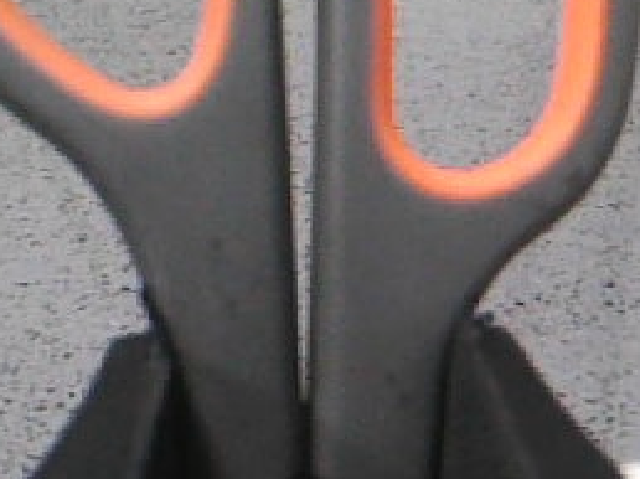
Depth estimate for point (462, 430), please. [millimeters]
around 100 mm
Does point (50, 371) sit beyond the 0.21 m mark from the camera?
yes
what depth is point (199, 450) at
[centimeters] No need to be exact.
around 10 cm
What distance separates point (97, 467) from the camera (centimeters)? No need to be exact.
around 9 cm
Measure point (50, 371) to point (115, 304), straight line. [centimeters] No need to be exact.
around 3 cm
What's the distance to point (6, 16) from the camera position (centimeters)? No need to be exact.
around 10 cm
